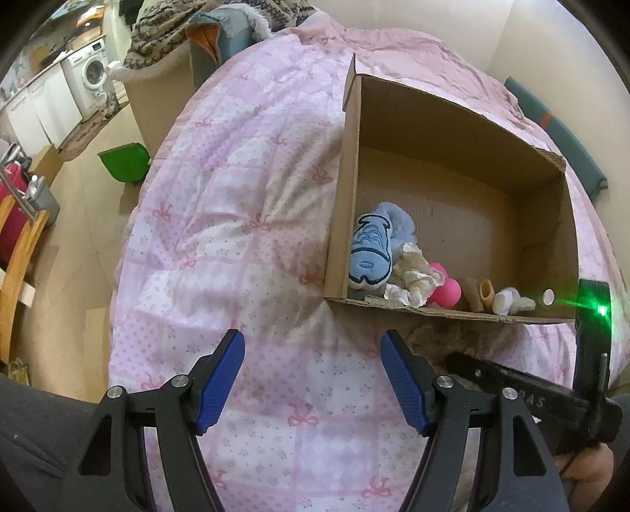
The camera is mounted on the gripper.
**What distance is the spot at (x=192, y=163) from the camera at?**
The depth is 24.1 centimeters.

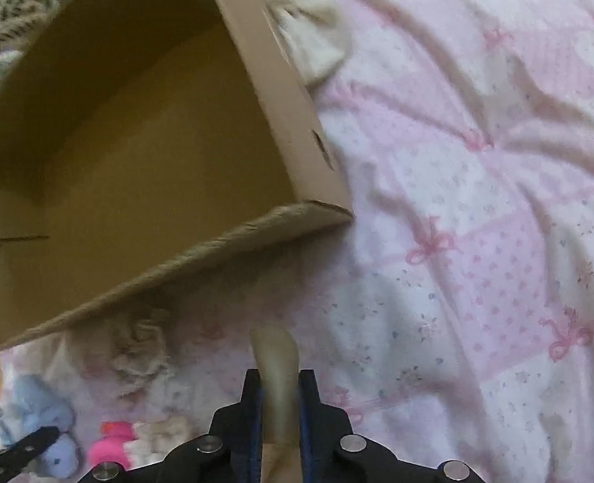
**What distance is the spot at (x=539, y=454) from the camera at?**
The depth is 9.4 centimeters.

